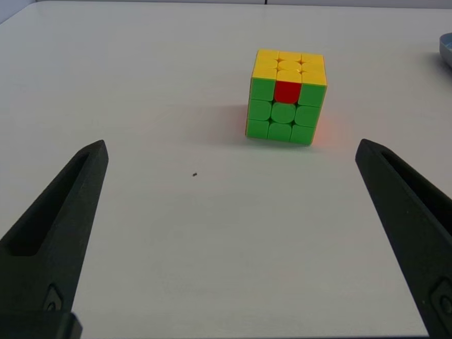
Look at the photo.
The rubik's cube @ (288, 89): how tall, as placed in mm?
around 58 mm

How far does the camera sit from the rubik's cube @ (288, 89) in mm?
around 247 mm

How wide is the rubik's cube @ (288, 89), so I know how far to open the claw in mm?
around 56 mm

